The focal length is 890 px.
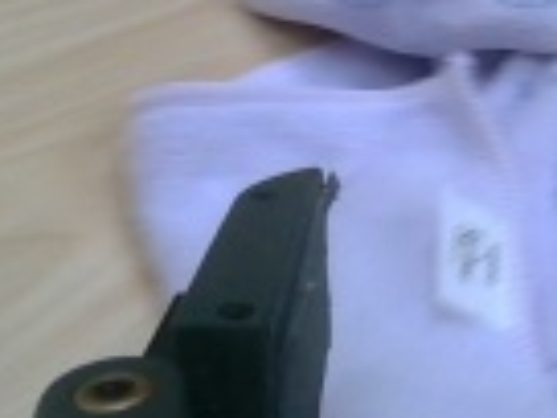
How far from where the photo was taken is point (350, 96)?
0.814 ft

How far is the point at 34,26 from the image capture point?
0.892 ft

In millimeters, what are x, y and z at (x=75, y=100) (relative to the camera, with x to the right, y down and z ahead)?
(-55, -31, 257)

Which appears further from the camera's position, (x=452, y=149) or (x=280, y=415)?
(x=452, y=149)

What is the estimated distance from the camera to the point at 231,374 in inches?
2.90

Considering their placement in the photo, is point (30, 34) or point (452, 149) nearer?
point (452, 149)

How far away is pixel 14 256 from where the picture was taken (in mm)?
220

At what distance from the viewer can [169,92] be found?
253mm

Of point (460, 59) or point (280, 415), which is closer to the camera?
point (280, 415)

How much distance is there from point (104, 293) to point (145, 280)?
0.01 meters

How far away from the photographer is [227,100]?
0.25 m

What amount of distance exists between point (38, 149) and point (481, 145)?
4.55 inches

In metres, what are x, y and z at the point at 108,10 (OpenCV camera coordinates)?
(-0.052, -0.062, 0.285)

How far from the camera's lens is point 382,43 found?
0.909ft

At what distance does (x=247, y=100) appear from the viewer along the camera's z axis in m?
0.25

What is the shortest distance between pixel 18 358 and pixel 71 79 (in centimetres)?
9.0

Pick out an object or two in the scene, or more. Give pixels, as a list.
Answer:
- cloth (493, 309)
